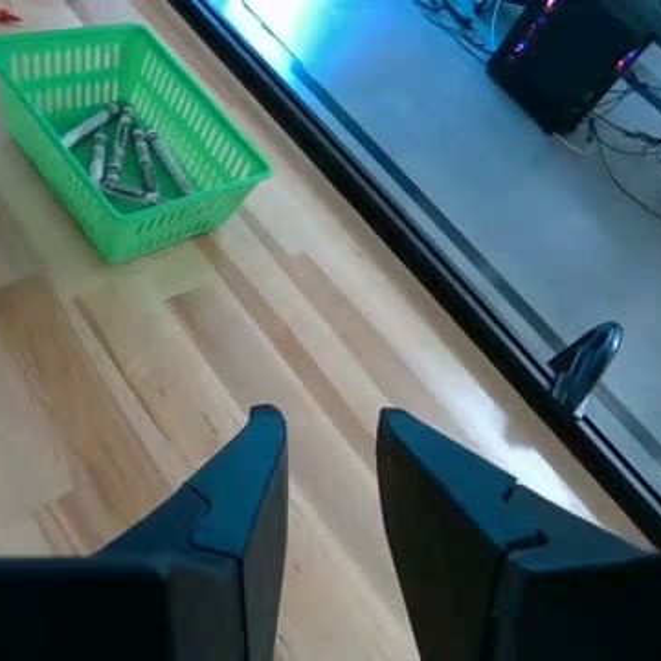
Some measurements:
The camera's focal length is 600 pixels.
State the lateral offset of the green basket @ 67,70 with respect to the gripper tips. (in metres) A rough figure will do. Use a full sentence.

To line the gripper up with the green basket @ 67,70, it needs to move 0.15 metres left.

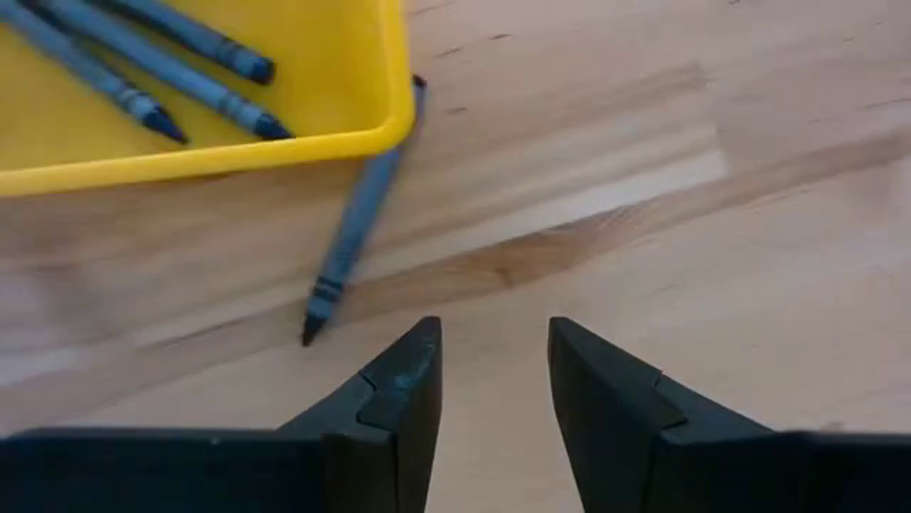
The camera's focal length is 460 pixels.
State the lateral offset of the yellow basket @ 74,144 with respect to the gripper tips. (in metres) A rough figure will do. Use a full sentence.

To line the gripper up with the yellow basket @ 74,144, it needs to move 0.13 metres left.

